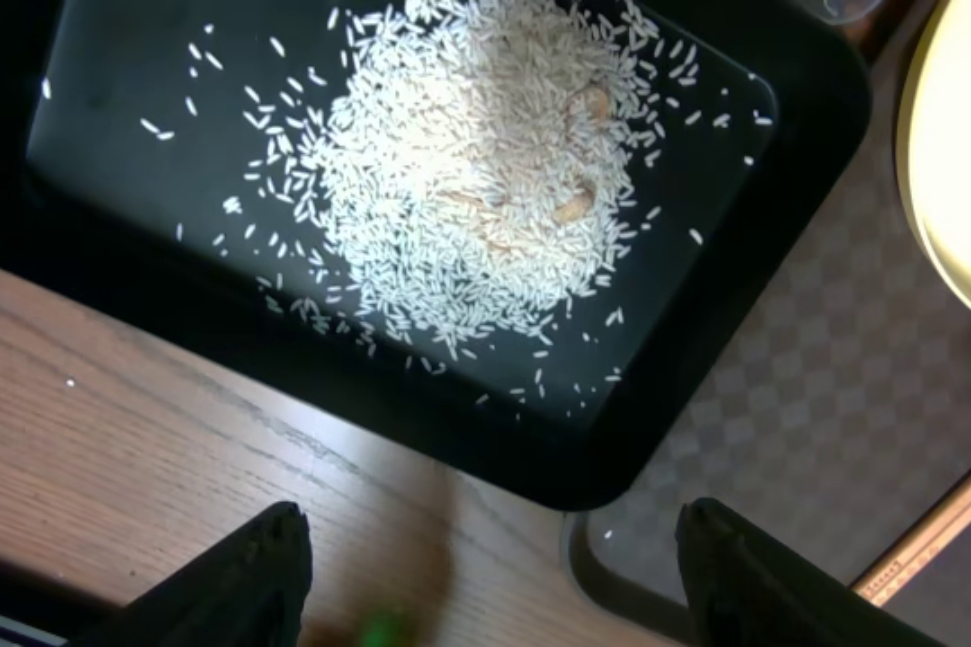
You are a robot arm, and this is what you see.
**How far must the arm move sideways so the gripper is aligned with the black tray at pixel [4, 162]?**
Left: 18.0 centimeters

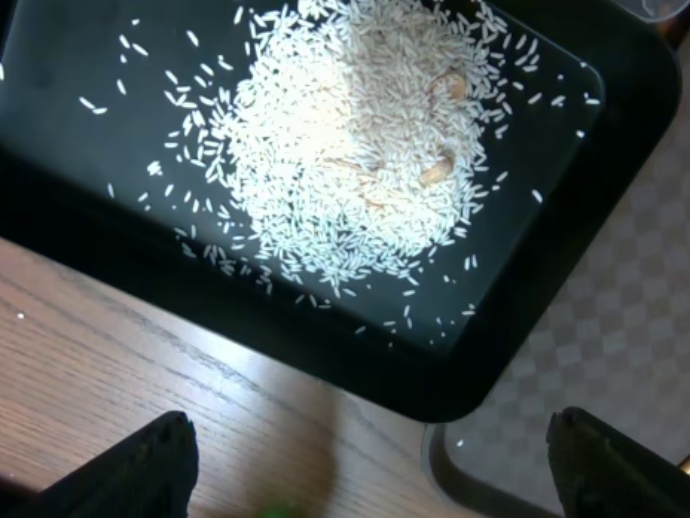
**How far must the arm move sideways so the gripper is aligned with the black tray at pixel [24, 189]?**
Left: 16.1 centimeters

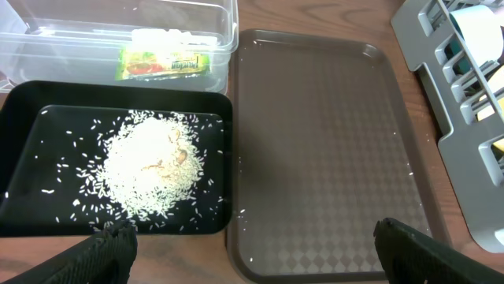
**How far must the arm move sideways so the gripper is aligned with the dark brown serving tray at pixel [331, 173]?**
Right: 11.3 centimeters

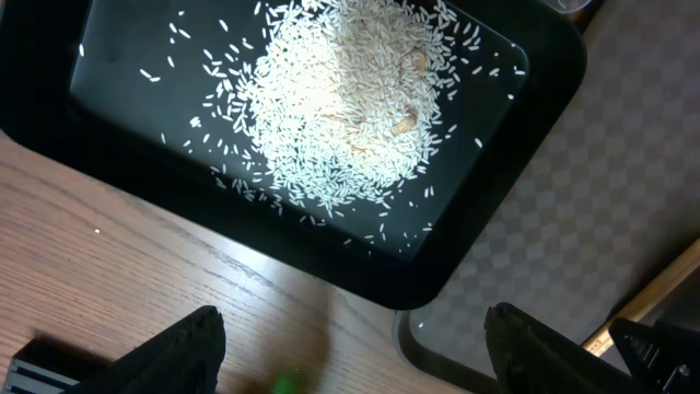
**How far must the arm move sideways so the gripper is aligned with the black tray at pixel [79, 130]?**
Left: 17.1 centimeters

